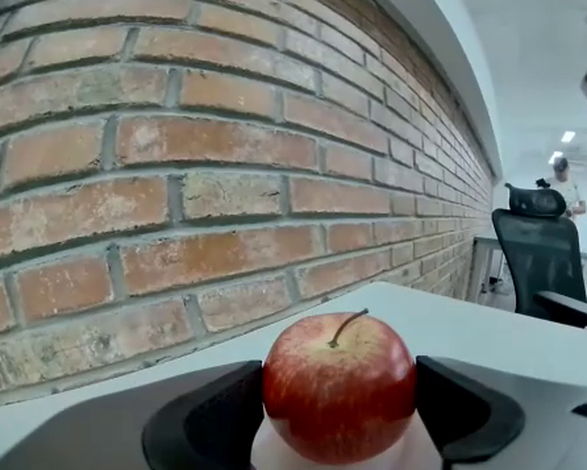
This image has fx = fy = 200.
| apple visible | yes |
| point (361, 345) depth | 7.4 cm |
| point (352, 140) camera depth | 30.3 cm |
